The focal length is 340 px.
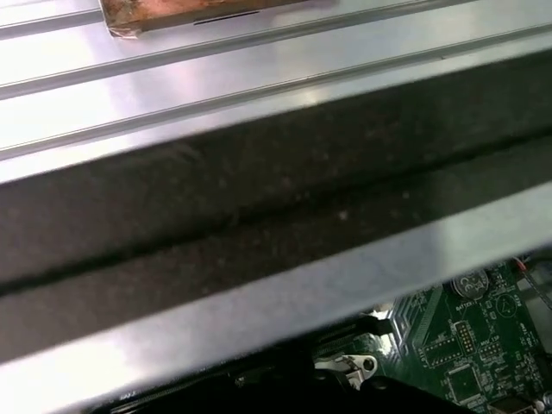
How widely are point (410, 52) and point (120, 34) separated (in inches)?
7.69

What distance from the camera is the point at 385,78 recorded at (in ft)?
0.768

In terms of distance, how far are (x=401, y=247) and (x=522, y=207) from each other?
0.013 meters

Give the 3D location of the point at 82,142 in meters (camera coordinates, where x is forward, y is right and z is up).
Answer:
(0.206, -0.118, 0.042)

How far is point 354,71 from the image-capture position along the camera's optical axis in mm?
232

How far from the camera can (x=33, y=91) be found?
209 millimetres

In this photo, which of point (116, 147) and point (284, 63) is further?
point (284, 63)

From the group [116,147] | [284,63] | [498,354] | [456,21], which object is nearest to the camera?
[498,354]

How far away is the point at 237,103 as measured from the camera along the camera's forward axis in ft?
0.721

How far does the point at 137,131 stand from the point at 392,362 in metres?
0.196

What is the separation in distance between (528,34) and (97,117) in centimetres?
31.2

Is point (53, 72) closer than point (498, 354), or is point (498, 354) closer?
point (498, 354)

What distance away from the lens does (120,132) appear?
0.686 ft

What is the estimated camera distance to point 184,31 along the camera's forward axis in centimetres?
22.4

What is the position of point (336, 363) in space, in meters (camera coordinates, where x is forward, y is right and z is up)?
(0.167, 0.030, -0.075)

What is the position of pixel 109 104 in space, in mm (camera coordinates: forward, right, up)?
(211, -104, 66)

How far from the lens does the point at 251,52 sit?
0.227 metres

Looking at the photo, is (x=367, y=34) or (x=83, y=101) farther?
(x=367, y=34)

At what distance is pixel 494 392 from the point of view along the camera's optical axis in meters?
0.175

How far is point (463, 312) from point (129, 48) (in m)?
0.255

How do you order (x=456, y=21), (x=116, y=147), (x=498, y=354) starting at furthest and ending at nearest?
(x=456, y=21), (x=116, y=147), (x=498, y=354)

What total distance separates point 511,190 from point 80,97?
24.0 centimetres

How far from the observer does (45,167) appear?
0.658ft
